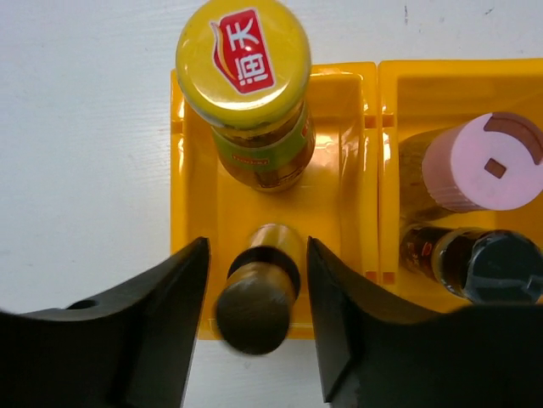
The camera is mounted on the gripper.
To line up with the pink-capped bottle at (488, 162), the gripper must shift right.
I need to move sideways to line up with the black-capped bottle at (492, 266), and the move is 11.0 centimetres right.
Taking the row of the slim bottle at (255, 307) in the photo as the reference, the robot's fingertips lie above it.
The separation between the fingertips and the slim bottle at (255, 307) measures 4.0 centimetres.
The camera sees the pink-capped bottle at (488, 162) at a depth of 15.2 centimetres.
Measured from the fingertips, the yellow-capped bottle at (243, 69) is 8.7 centimetres away.
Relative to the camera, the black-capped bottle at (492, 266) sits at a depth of 15.5 centimetres.
